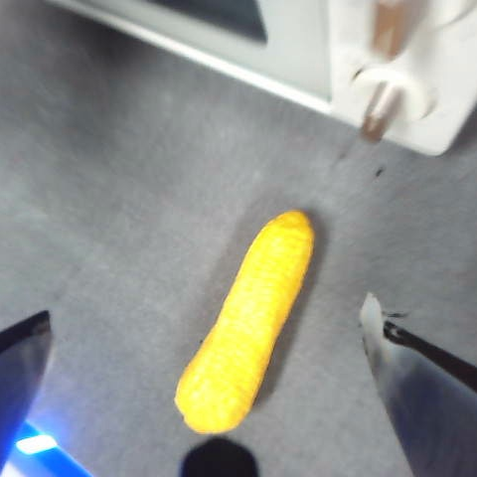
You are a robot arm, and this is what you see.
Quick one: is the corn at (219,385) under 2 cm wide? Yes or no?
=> no
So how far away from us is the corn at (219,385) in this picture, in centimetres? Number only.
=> 23.9
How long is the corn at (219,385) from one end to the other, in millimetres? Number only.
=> 138
